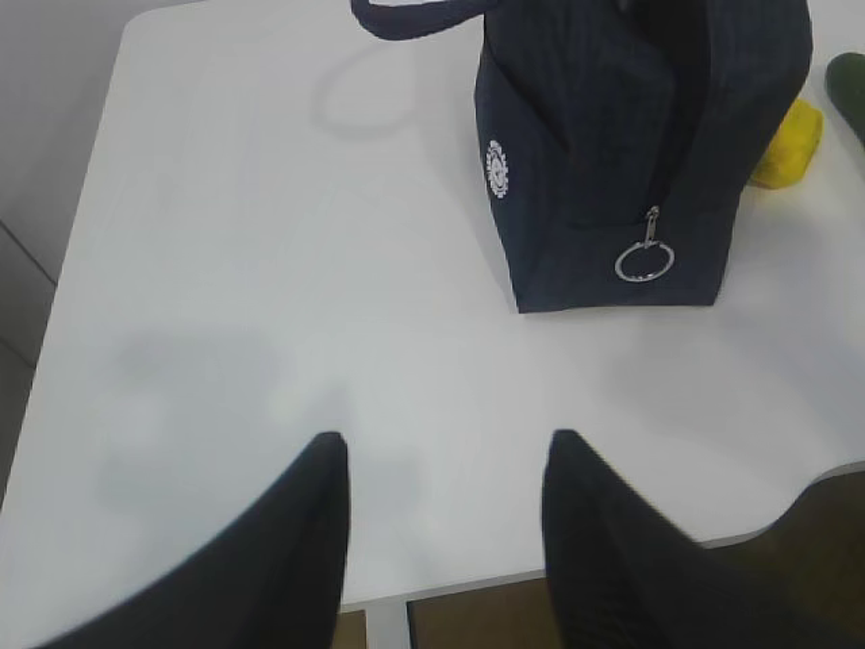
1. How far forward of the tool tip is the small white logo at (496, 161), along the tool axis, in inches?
12.0 inches
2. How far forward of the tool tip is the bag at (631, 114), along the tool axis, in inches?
8.1 inches
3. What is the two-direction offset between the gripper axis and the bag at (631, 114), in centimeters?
Right: 8.4 centimeters; up: 4.7 centimeters
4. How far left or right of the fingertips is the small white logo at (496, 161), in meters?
Right: 0.033 meters
